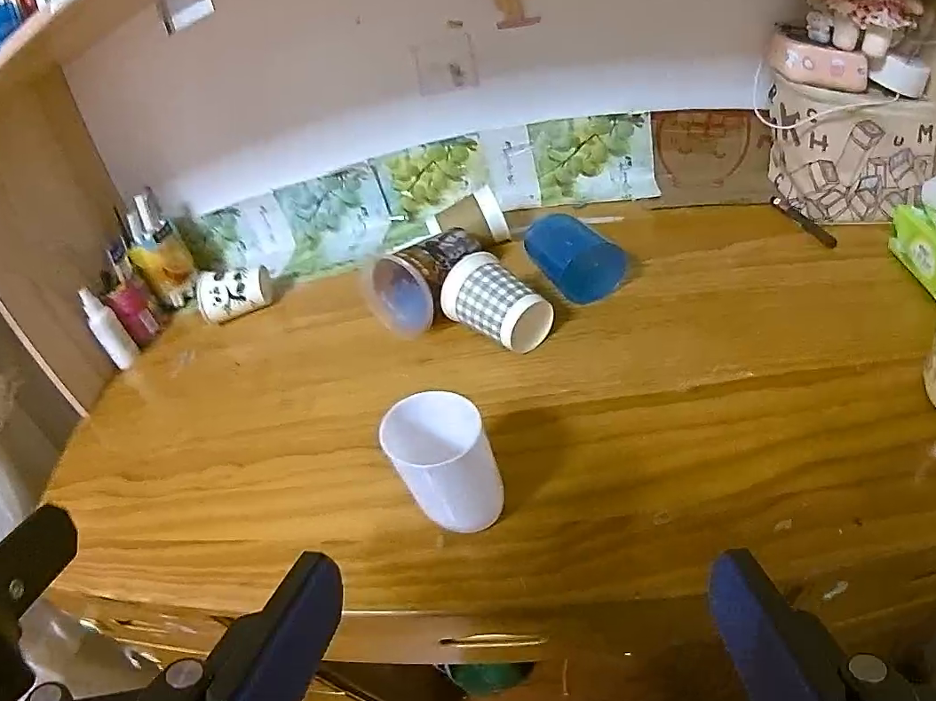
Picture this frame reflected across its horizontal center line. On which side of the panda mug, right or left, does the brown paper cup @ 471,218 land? right
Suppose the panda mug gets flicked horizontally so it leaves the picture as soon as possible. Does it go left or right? left
